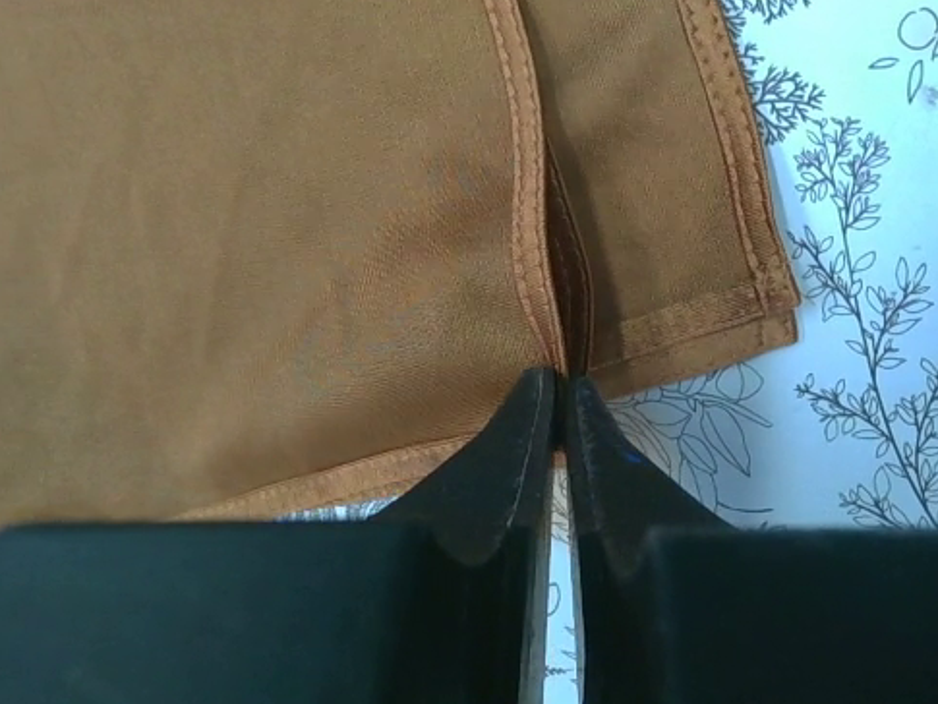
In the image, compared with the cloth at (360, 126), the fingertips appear lower.
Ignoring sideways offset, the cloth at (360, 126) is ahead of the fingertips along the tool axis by 2.4 inches.
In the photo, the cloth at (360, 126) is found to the left of the gripper.
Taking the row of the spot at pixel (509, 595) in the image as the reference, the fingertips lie above it.
